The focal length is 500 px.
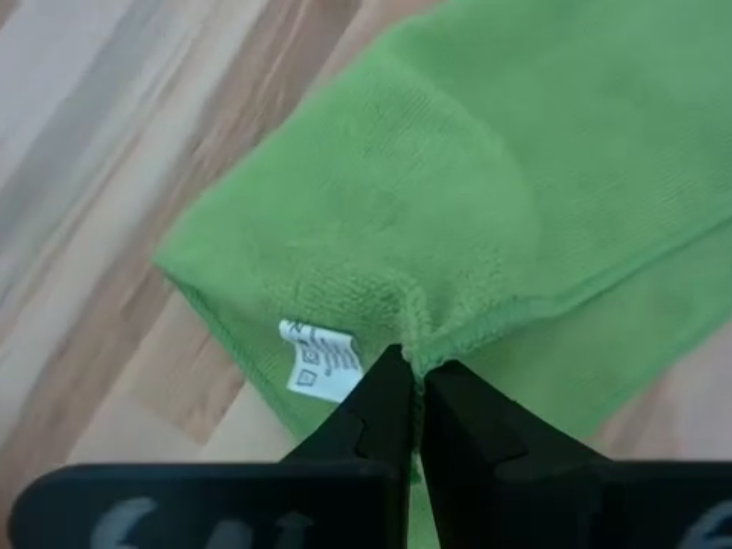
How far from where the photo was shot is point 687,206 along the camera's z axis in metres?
0.182

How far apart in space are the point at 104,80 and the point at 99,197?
0.168 feet

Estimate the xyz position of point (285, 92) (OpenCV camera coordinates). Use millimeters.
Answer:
(-33, -75, 203)

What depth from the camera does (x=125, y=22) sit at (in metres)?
0.210

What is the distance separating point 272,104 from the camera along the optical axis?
0.203 m

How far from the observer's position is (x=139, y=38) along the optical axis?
0.209 m

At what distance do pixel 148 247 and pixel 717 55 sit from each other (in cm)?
23.4

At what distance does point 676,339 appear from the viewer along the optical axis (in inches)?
7.06

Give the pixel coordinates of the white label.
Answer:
(321, 359)

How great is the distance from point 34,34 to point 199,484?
0.250 metres

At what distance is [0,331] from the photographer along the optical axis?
0.194 m

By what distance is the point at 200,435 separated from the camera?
18.6 cm

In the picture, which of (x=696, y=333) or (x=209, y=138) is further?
(x=209, y=138)

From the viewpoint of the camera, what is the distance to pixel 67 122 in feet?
0.672

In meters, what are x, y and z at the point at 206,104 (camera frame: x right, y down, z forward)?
(-0.066, -0.070, 0.204)

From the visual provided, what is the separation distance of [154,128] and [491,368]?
16.4cm
